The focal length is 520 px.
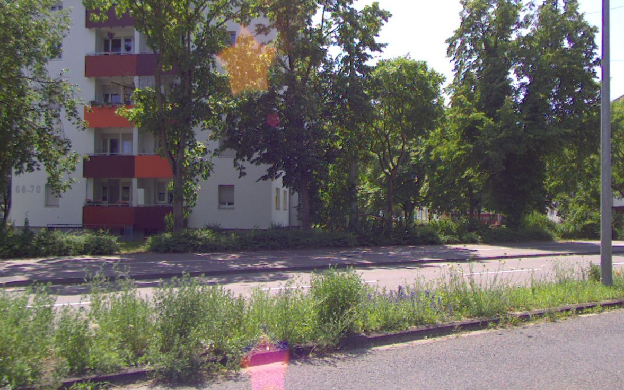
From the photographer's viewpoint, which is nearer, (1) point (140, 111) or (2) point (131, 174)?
(1) point (140, 111)

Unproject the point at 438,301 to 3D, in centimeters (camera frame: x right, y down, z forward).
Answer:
(169, 138, 715)

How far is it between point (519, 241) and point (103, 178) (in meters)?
22.1

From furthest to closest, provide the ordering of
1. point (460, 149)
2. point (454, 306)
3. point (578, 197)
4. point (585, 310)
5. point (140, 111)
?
point (578, 197) → point (460, 149) → point (140, 111) → point (585, 310) → point (454, 306)

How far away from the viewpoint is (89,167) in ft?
91.3

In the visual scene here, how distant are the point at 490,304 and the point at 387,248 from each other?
12769 mm

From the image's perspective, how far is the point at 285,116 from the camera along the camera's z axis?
2217cm

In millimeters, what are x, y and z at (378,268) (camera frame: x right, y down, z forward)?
(1756, 1910, 14179)

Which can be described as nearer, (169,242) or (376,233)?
(169,242)

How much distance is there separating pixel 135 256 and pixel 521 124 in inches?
791

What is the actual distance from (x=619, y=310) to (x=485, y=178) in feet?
75.8

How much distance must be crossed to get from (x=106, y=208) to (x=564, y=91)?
974 inches

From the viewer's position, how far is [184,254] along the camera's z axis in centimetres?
1639

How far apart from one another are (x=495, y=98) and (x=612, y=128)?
5.90m

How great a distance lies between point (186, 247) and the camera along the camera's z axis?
18002mm

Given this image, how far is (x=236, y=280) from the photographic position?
1162 cm

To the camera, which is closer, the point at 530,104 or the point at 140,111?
the point at 140,111

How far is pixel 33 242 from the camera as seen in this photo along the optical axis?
15.5 metres

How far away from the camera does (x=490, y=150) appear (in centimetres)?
2604

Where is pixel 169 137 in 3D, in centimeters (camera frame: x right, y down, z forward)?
(-524, -202, 1888)

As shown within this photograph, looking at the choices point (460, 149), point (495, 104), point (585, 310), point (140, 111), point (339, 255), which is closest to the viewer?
point (585, 310)

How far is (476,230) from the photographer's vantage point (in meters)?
26.8

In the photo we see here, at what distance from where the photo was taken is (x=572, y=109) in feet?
92.8
